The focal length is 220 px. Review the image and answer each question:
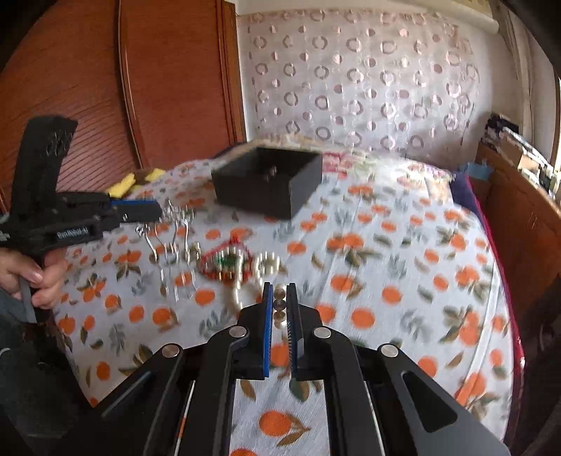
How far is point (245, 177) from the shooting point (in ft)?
0.88

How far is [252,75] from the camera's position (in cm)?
184.6

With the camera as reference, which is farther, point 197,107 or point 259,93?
point 259,93

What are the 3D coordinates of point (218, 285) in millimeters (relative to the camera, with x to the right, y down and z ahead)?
(-62, 49, 209)

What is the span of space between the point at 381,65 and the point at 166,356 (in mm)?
2207

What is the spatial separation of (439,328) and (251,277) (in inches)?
7.67

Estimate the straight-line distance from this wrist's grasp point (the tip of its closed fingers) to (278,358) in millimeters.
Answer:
61

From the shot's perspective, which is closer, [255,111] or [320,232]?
[320,232]

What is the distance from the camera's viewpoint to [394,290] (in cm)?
18.8

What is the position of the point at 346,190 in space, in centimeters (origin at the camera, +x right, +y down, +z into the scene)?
(11.0, -7.6, 34.0)

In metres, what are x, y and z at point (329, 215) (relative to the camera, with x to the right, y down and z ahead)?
(0.068, -0.029, 0.289)

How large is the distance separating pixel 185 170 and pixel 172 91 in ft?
2.46

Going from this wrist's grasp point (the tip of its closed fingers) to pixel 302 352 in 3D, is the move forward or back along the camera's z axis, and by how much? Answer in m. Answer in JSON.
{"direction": "back", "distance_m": 0.055}

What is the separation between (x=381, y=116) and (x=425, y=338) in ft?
6.83

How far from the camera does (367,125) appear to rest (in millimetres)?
1744

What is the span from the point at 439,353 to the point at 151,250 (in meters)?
0.35

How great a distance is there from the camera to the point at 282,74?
1.74 m

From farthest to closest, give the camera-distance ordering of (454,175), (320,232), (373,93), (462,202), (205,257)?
(373,93)
(454,175)
(462,202)
(320,232)
(205,257)

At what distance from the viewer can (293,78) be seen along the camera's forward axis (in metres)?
1.73

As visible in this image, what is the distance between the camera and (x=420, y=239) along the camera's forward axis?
9.39 inches

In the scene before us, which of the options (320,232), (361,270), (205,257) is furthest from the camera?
(320,232)

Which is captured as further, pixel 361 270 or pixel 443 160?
pixel 443 160

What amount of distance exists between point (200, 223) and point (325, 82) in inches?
80.76

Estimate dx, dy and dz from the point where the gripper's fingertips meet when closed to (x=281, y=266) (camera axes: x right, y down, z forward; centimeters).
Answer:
(0.1, -0.5, 9.5)

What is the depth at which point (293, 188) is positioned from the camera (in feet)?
0.84

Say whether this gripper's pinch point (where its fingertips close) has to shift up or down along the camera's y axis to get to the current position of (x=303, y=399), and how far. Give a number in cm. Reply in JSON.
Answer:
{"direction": "down", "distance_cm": 8.0}

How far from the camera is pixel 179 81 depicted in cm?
83.0
